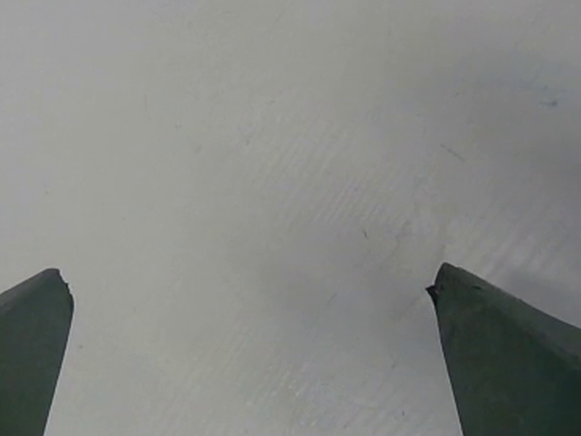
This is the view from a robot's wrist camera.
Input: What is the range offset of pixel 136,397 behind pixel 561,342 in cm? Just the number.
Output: 17
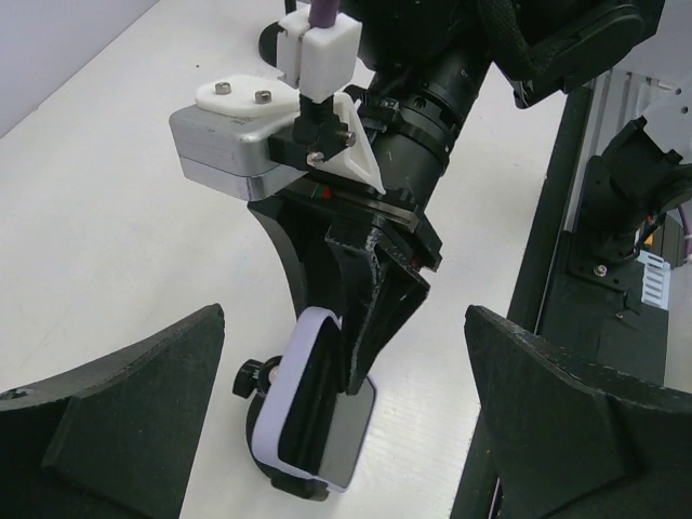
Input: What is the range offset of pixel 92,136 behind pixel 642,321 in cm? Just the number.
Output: 11
